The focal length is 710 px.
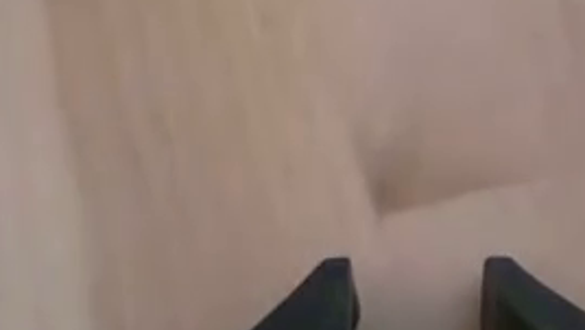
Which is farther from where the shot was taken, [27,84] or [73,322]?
[27,84]

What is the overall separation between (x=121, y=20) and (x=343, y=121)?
0.160 feet

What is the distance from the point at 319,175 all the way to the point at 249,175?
1.2 centimetres

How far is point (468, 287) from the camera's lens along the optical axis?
11.0 cm

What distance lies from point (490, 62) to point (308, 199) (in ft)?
0.136

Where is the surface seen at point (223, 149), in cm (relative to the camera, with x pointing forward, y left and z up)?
(12.7, 1.2, 0.3)

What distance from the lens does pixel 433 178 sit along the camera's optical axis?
11.9cm

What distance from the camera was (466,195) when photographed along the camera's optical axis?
0.381 ft

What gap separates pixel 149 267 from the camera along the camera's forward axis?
12.0 centimetres

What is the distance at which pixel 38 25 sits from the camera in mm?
143

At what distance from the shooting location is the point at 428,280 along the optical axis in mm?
111

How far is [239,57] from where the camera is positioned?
13.4cm

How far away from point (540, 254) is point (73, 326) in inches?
3.00

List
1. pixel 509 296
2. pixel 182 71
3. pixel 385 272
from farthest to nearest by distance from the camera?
pixel 182 71, pixel 385 272, pixel 509 296

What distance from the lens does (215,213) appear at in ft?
0.402

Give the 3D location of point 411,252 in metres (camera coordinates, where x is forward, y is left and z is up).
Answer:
(0.113, -0.019, -0.014)

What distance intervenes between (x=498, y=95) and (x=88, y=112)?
0.074 metres

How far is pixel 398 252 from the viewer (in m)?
0.114

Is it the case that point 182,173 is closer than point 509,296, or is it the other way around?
point 509,296

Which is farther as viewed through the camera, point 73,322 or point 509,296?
point 73,322

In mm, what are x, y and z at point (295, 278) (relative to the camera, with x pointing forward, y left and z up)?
(116, -1, -19)

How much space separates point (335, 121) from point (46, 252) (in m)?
0.054

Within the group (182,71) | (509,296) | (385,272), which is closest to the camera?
(509,296)
